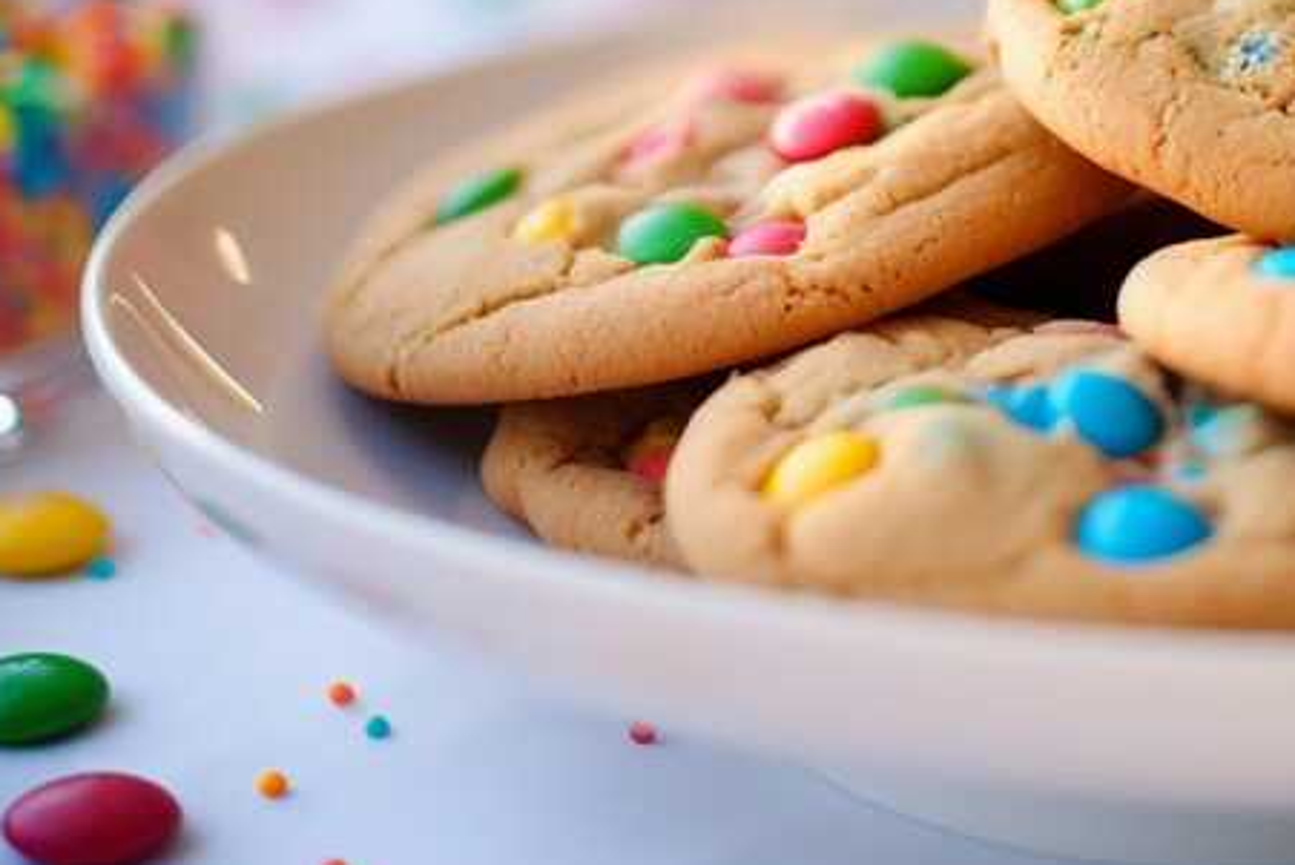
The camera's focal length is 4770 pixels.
From where the camera sits, does pixel column 127, row 44 lie nearer than the cookie at column 1072, row 489?
No

What distance is the red candy at column 93, row 823 from the camera at?
Around 35.1cm

Report the depth value at pixel column 633, row 535.
Around 35.8cm

Q: distance between the red candy at column 93, row 823 and the cookie at column 1072, row 489?
Around 7.9cm

How far does pixel column 1135, row 443 lie from the point of view of this shot?
Around 34.1cm

Is pixel column 254, row 383 more than 20cm from where the picture was taken?
Yes

What's the 3D distance pixel column 254, row 383 to pixel column 1135, row 443?
Around 8.5cm

